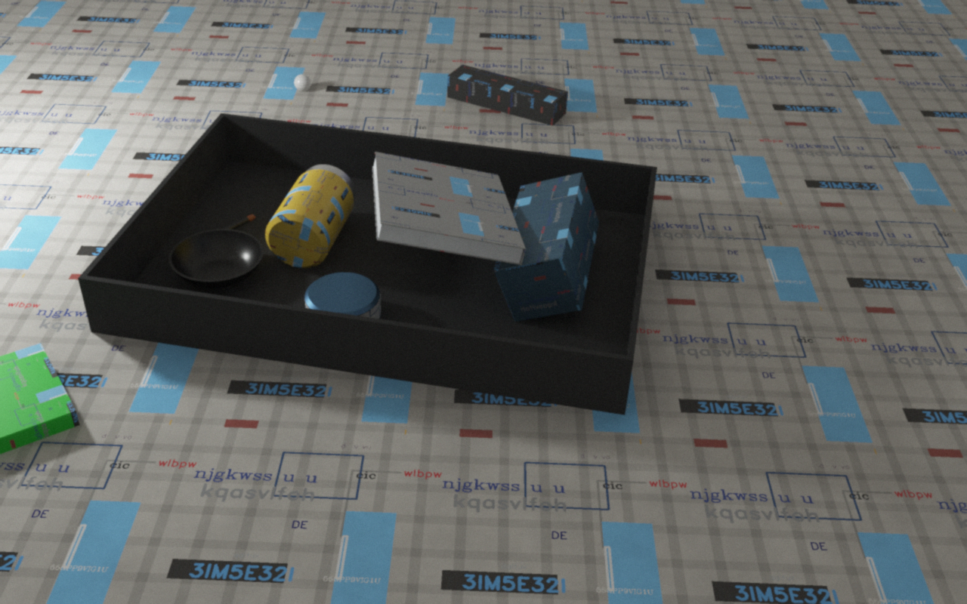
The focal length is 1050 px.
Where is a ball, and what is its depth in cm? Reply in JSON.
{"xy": [302, 82], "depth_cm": 165.9}
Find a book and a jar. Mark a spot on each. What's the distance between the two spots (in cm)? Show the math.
Book: pixel (444, 209), depth ≈ 120.7 cm
Jar: pixel (311, 217), depth ≈ 124.4 cm
Offset in the image plane ≈ 15.9 cm
Depth offset = 124.4 - 120.7 = 3.7 cm
Straight-line distance = √(offset in the image plane² + depth offset²) = √(15.9² + 3.7²) = 16.3 cm
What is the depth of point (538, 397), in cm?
110.9
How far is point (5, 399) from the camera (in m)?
1.06
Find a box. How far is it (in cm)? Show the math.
Pixel: (507, 94)
Edge pixels: (447, 79), (565, 110)
Size in the image = √((565 - 447)² + (110 - 79)²) = 122 px
True size ≈ 19.6 cm
Distance from the camera = focal length × true size / size in the image = 1050 × 19.6 / 122 = 168.7 cm
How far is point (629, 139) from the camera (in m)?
1.58
